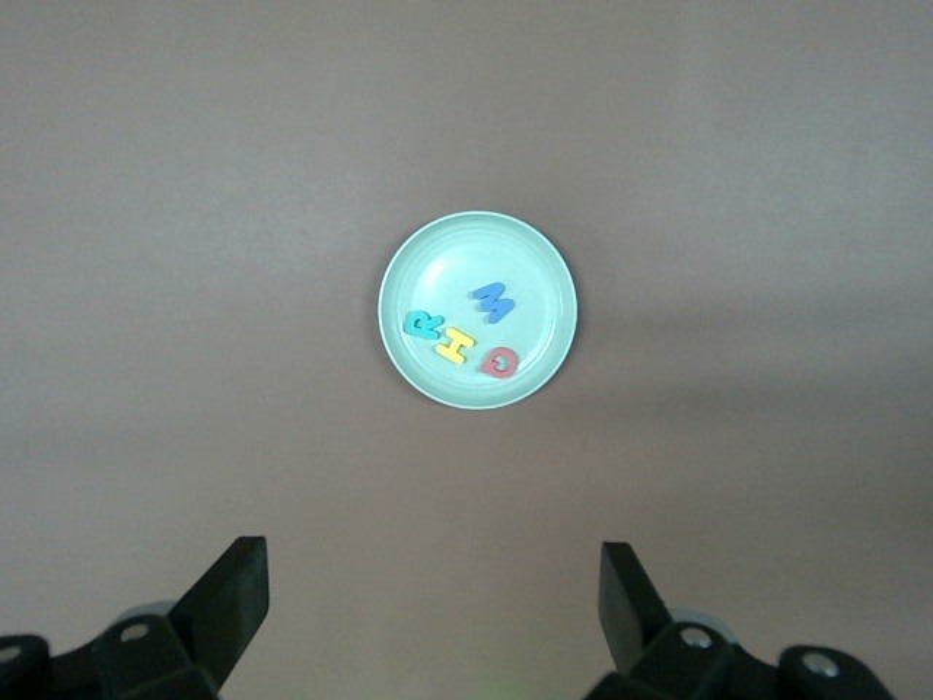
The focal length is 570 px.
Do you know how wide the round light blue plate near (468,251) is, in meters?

0.200

